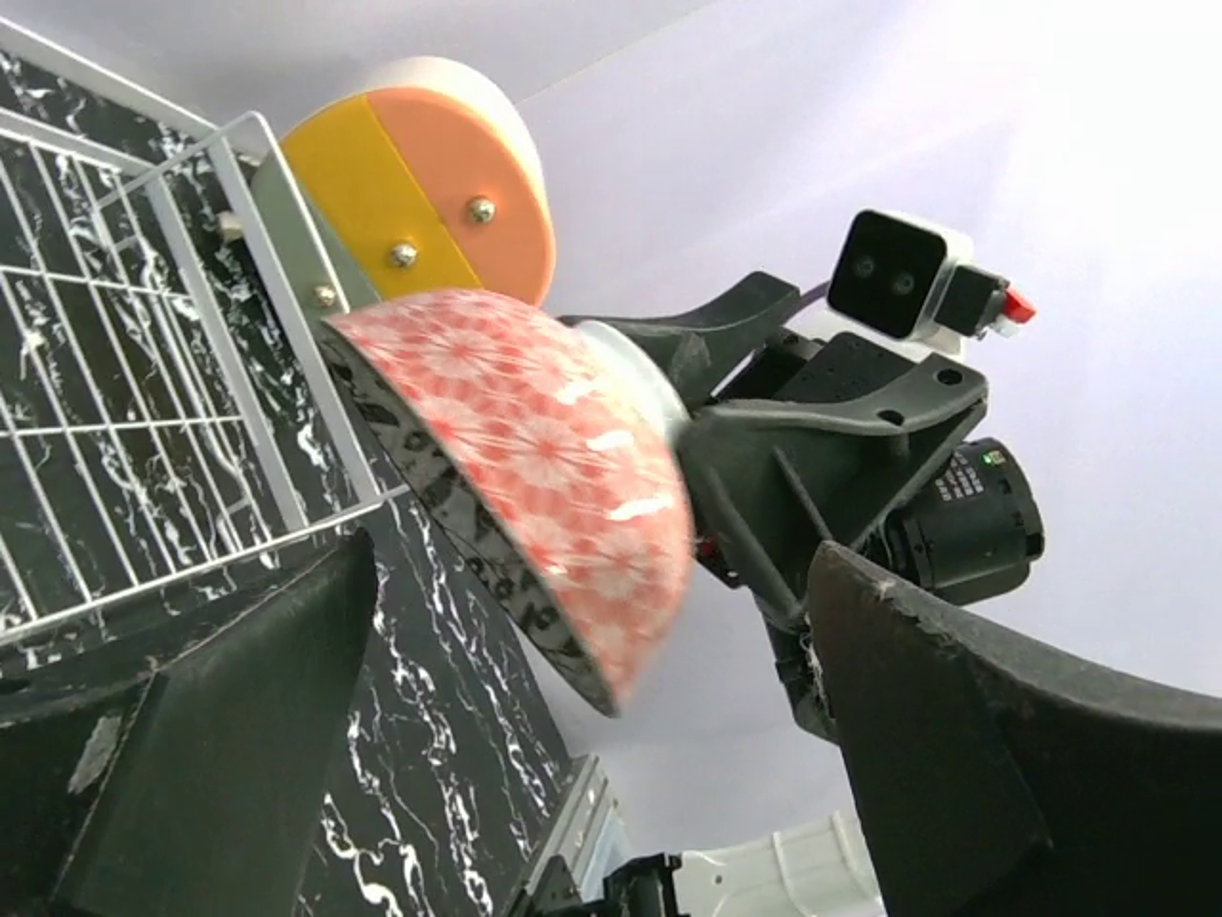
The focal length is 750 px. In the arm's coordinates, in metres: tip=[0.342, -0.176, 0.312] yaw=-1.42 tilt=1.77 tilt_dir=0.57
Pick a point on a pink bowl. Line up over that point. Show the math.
Pink bowl: pixel (524, 447)
Going straight down, the gripper lands at: (588, 558)
Gap right in the image ≈ -0.028 m
Gap up in the image ≈ -0.002 m
Image right, in the arm's axes = (cos(yaw), sin(yaw)) = (cos(-1.42), sin(-1.42)) = (0.150, -0.989)
Image up, in the arm's axes = (-sin(yaw), cos(yaw)) = (0.989, 0.150)
Move = gap right × image right + gap up × image up = -0.028 × (0.150, -0.989) + (-0.002) × (0.989, 0.150) = (-0.006, 0.027) m
New position = tip + move = (0.342, -0.176) + (-0.006, 0.027) = (0.336, -0.149) m
Length of the move = √((-0.006)² + 0.027²) = 0.028 m
Lined up already (within 0.02 m)? 0.028 ≥ 0.02, so no
